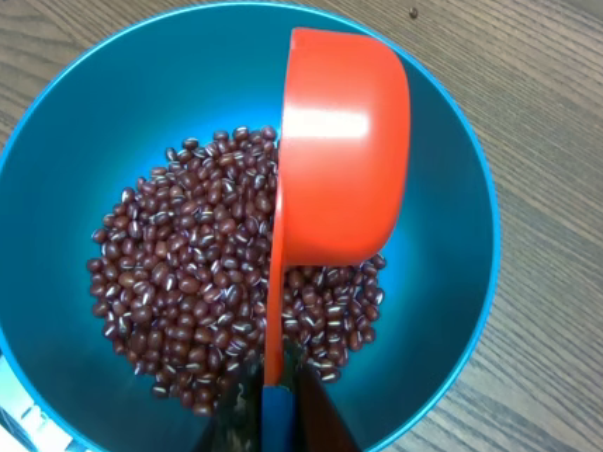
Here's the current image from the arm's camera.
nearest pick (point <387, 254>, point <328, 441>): point <328, 441>
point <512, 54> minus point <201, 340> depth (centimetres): 13
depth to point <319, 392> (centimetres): 8
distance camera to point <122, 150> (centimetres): 20
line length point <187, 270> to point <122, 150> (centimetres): 6
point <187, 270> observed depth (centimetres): 18
